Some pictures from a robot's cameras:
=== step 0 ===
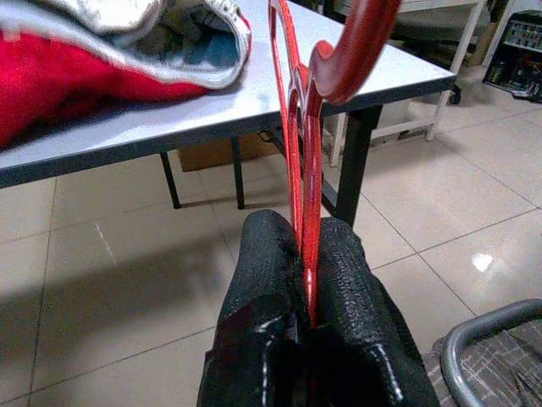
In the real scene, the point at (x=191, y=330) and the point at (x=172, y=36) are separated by 73.1 cm, point to point.
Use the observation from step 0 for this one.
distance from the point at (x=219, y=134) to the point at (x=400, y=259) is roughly 88.5 cm
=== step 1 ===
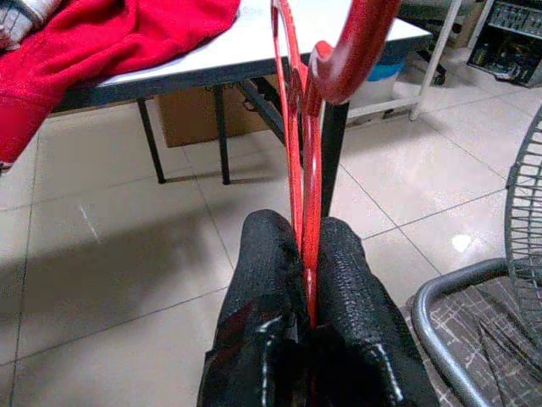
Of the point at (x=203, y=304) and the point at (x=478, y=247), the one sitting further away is the point at (x=478, y=247).
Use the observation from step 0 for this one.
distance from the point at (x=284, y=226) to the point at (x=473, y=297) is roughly 105.5 cm
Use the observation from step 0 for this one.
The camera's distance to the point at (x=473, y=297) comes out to 93.6 cm.
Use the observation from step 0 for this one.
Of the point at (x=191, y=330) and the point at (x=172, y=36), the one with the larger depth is the point at (x=191, y=330).
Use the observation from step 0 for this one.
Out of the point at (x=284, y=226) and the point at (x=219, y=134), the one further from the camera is the point at (x=219, y=134).
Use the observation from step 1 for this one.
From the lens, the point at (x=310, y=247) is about 7.1 cm away.
